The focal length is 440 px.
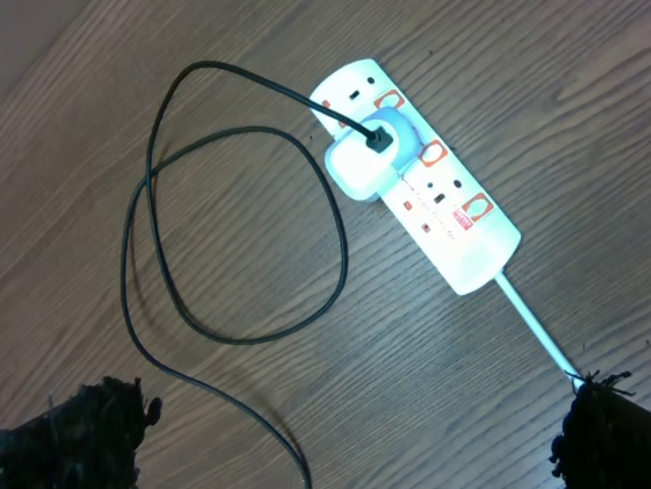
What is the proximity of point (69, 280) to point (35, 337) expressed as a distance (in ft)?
0.259

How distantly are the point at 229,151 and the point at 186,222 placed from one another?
0.265 ft

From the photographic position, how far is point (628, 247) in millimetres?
308

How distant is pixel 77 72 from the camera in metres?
0.479

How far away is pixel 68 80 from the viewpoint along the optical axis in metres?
0.483

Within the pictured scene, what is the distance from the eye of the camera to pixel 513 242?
313 millimetres

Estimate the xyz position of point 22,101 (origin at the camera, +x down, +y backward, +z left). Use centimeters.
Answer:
(-15.7, -50.5, 33.0)

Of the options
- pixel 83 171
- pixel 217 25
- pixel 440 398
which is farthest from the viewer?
pixel 83 171

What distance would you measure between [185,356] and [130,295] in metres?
0.085

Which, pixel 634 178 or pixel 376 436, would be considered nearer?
pixel 634 178

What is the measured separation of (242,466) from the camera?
1.370 feet

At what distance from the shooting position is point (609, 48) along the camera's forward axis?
12.23 inches

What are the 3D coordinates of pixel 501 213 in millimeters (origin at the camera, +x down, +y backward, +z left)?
(-23, -318, -131)

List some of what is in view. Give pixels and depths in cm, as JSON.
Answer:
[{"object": "charger", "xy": [124, 277], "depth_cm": 44.2}, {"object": "socket", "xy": [419, 184], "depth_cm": 33.4}]

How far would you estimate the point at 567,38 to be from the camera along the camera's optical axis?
12.61 inches

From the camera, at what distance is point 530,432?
13.09 inches

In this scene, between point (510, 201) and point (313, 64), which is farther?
point (313, 64)

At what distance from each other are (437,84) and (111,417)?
34.2 centimetres
